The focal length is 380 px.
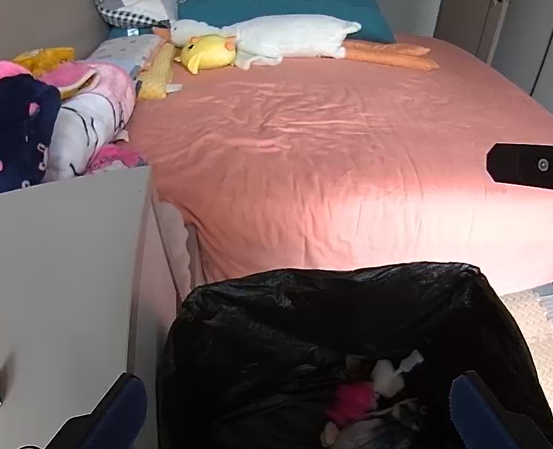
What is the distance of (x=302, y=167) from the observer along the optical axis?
2.718ft

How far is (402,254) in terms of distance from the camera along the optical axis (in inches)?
30.50

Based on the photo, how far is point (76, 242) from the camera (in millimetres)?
255

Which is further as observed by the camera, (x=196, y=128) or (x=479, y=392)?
(x=196, y=128)

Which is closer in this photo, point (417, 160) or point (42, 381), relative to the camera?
point (42, 381)

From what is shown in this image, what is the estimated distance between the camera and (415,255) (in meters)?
0.78

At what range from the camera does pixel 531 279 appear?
89.2cm

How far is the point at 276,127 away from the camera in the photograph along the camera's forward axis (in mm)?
952

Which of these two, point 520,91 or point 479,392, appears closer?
point 479,392

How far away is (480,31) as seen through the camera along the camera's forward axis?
2300mm

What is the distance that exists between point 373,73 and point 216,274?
0.96 m

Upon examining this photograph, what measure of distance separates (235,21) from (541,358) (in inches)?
68.72

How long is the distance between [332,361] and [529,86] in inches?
105.43

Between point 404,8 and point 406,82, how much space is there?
283.1 cm

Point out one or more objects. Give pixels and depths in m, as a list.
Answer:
- black bag (238, 308): 0.344 m
- pink scrap (351, 402): 0.400 m
- pink sheet (360, 149): 0.895 m
- white side table (13, 271): 0.234 m

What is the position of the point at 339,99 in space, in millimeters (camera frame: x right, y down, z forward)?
(185, -388, 1100)

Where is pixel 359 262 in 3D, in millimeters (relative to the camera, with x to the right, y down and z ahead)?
(175, 79, 779)

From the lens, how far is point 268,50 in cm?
131.0
